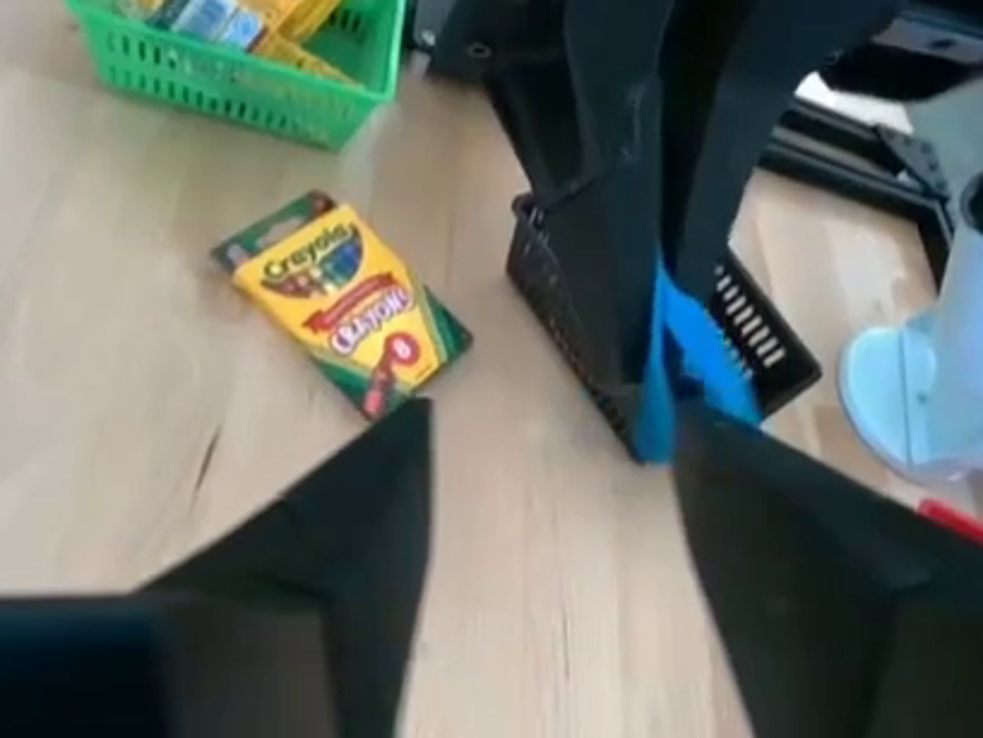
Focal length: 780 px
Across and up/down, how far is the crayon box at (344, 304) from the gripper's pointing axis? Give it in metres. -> left 0.080 and down 0.076
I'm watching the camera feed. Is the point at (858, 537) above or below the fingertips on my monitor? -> below
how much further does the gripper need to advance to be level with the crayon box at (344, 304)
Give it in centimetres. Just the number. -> 25.3
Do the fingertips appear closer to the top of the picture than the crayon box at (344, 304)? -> no
